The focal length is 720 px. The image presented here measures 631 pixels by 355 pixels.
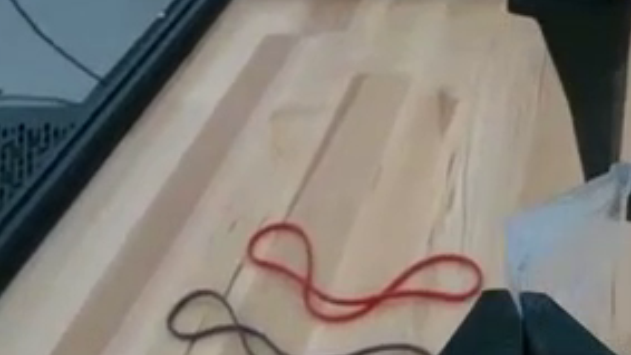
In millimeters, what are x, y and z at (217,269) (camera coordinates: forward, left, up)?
(408, 52, -50)

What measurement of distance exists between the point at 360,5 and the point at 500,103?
7.08 inches

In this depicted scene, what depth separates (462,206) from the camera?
40.0cm

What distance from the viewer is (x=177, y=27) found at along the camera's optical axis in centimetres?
59.2

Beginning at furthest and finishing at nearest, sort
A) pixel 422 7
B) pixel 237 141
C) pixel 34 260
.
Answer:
1. pixel 422 7
2. pixel 237 141
3. pixel 34 260

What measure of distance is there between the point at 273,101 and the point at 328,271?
0.168 meters

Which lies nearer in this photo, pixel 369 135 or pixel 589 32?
pixel 589 32

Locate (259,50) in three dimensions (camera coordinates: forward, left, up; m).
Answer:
(0.572, 0.040, 0.097)

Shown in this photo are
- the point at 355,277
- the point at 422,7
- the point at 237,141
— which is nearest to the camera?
the point at 355,277

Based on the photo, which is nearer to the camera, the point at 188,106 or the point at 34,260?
the point at 34,260

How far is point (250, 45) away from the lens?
58.1cm

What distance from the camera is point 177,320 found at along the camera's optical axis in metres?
0.388

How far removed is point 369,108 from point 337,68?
0.193 ft

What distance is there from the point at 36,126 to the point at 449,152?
563 mm

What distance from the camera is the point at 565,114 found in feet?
1.438

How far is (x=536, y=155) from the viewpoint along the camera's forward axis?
0.416m

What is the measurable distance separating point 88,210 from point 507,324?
415 mm

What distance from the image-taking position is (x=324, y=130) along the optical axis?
48.0 cm

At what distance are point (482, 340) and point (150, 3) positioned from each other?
255.5 cm

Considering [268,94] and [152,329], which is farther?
[268,94]

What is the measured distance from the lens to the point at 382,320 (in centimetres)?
35.5

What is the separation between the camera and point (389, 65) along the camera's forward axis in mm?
520

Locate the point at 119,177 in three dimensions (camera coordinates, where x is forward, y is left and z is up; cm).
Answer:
(49.0, 12.2, 0.0)
